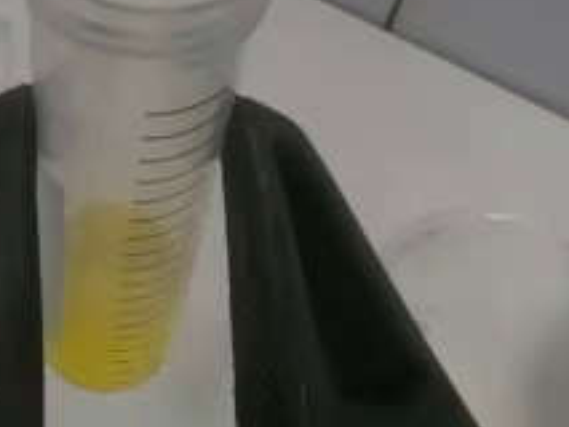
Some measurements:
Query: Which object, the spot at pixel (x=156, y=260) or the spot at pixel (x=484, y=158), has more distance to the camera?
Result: The spot at pixel (x=484, y=158).
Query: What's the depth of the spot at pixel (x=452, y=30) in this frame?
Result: Roughly 0.456 m.
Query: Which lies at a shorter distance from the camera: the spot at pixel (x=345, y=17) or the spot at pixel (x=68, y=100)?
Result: The spot at pixel (x=68, y=100).
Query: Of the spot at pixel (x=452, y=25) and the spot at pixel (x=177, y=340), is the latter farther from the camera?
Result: Nope.
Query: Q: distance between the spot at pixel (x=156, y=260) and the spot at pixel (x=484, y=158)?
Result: Roughly 0.318 m.
